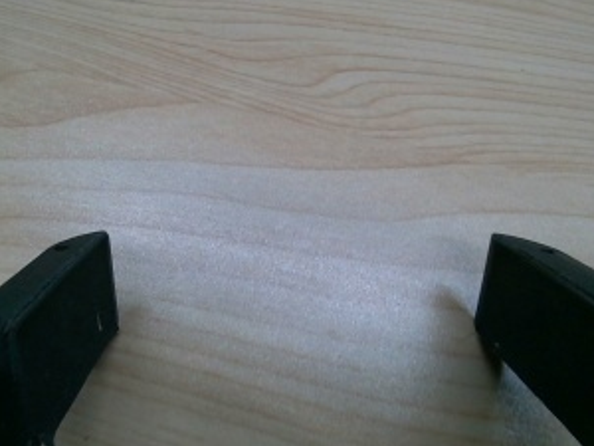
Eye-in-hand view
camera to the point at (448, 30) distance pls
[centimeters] 15.2 cm
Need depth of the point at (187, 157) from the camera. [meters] 0.119 m
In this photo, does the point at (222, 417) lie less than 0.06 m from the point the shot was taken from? no
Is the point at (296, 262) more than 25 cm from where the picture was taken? no
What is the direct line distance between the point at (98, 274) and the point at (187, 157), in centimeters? 5.2 cm
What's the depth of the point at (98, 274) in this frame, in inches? 3.0 in
